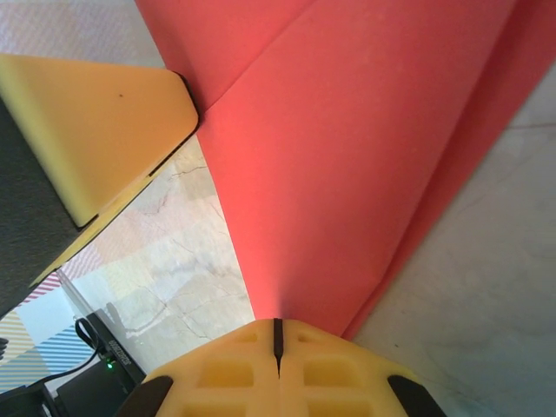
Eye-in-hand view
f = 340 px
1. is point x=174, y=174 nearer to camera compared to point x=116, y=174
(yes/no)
no
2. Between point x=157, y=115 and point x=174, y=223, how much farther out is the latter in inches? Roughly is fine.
2 inches
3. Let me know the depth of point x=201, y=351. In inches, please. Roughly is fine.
3 inches
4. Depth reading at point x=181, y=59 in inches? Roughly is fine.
4 inches
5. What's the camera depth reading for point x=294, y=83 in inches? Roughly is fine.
3 inches
